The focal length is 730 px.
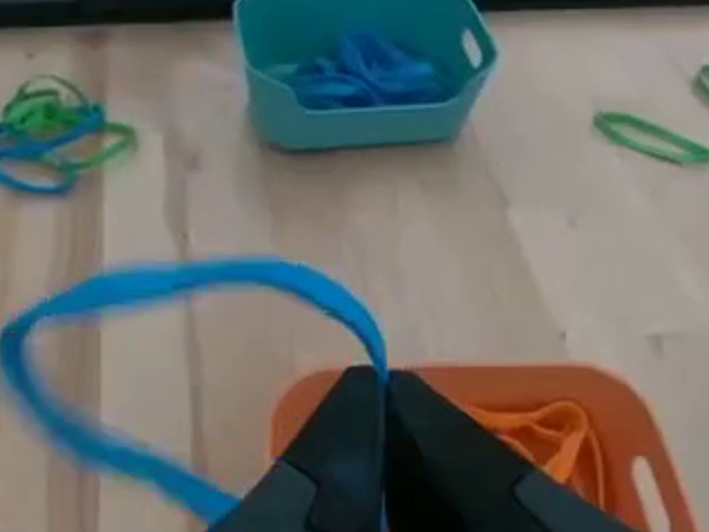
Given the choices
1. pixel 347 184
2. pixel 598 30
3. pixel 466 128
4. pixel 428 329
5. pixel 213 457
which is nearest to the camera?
pixel 213 457

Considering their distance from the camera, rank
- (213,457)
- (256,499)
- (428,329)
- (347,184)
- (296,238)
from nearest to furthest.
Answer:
(256,499), (213,457), (428,329), (296,238), (347,184)

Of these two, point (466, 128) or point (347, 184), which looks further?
point (466, 128)

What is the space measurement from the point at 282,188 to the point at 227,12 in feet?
0.602

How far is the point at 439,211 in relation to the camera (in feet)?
1.420

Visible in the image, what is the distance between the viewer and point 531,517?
6.3cm

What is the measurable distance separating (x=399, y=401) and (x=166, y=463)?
0.807 feet

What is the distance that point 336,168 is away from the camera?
17.61 inches

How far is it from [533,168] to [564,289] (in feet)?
0.317

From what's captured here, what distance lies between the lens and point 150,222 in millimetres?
403

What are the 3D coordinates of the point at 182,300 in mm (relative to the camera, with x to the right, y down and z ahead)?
(-89, 18, 372)

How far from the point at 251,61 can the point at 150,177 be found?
4.28 inches

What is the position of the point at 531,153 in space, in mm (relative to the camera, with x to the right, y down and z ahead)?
(114, -73, 476)

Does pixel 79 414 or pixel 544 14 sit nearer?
pixel 79 414

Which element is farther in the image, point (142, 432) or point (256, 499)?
point (142, 432)

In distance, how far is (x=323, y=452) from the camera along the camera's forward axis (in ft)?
0.245

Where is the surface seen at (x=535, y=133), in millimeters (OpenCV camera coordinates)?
(120, -89, 490)

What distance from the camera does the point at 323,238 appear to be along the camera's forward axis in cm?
41.0

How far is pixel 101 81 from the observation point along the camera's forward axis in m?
0.477

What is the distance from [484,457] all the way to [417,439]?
1.0cm

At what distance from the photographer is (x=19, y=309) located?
35.6 cm

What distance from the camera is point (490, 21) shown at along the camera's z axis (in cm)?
57.2

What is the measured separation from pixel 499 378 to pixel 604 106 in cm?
29.2
